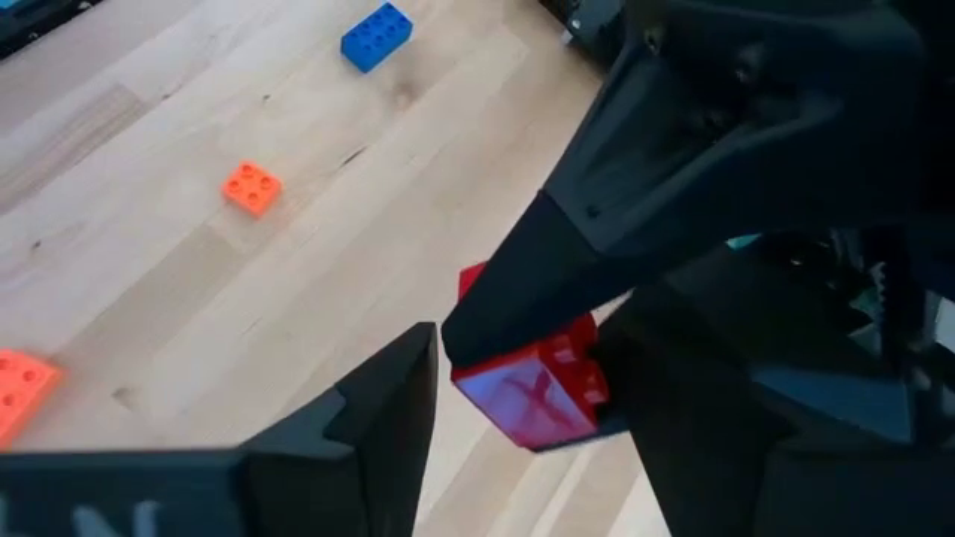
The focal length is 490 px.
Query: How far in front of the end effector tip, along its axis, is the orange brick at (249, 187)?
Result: About 0.279 m.
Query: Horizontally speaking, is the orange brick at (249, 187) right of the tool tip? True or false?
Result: False.
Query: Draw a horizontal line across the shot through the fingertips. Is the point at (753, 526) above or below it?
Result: Below.
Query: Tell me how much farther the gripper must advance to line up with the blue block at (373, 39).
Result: About 0.390 m.
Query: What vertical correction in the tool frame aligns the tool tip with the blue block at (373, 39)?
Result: Up 0.097 m.
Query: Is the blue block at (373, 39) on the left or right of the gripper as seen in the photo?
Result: Left.
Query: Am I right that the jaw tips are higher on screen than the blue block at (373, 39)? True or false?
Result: False.
